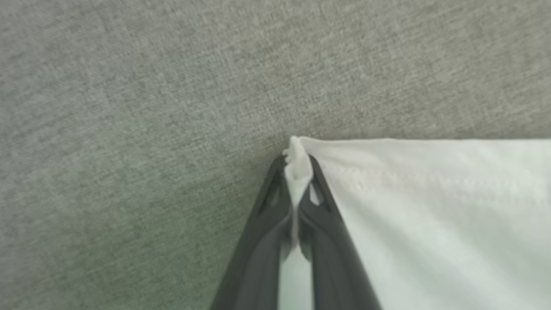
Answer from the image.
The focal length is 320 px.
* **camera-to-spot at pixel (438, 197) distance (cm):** 9.8
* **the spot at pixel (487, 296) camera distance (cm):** 10.1
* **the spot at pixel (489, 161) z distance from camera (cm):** 9.7
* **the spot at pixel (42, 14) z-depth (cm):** 8.8
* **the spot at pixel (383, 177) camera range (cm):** 9.8
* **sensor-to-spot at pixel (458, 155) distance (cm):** 9.7
